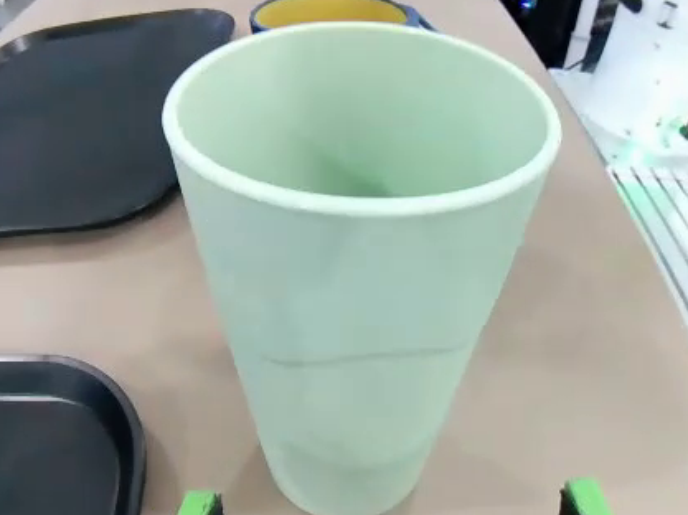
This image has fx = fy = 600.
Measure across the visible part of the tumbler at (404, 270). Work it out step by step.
Real span ≈ 11.7 cm
Opposite edges: (330, 21), (447, 414)
Span in pixels = √((447 − 330)² + (414 − 21)²) = 410 px
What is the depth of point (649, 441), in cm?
25.7
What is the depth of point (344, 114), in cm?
16.2
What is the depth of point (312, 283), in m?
0.11
